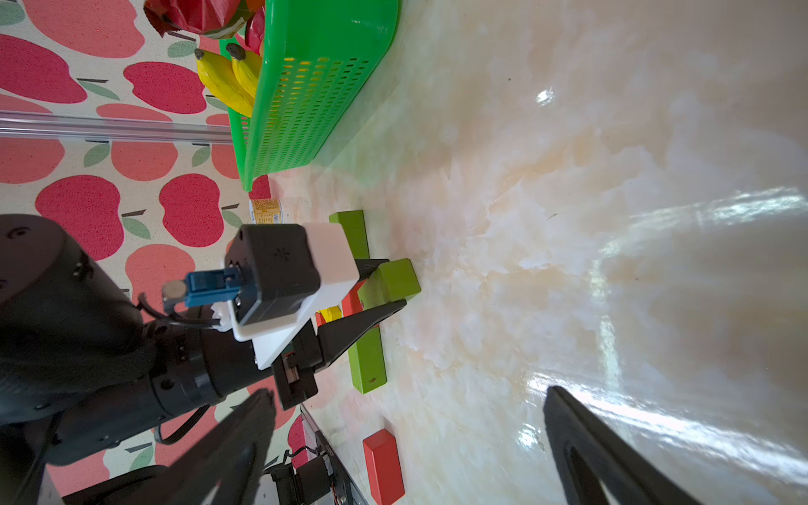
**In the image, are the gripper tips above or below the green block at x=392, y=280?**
below

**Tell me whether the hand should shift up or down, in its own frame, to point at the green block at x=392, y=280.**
down

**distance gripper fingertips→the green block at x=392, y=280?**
~13.8 cm

